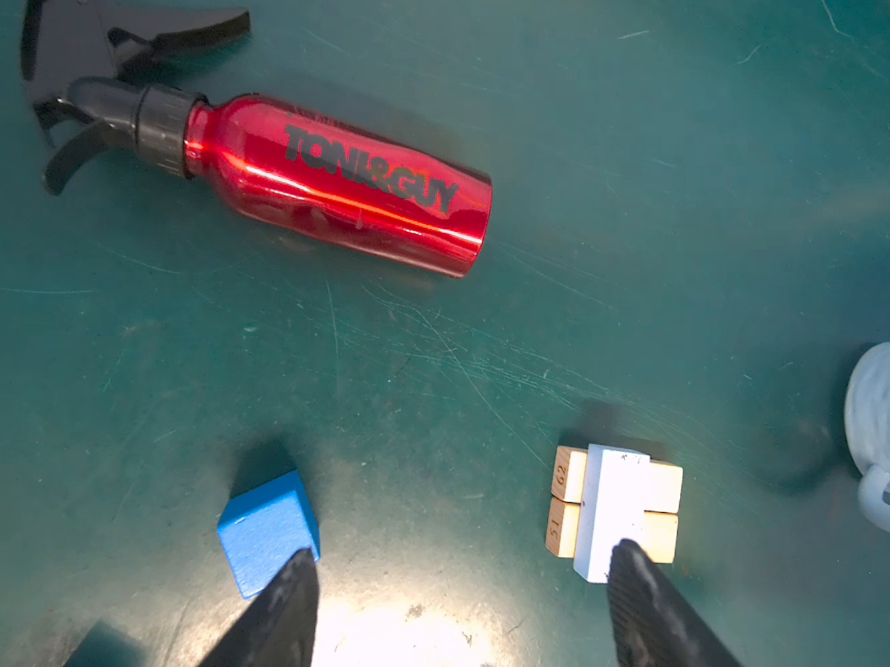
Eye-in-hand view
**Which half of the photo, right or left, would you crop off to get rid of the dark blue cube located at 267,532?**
Left

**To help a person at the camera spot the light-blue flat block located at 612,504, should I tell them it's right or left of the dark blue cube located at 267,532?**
Right

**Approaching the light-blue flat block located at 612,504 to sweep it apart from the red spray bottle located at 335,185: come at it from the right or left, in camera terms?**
Left

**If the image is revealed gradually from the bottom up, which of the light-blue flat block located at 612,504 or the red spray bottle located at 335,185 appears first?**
The light-blue flat block

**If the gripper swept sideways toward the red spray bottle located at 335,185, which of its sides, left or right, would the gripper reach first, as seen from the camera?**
Right

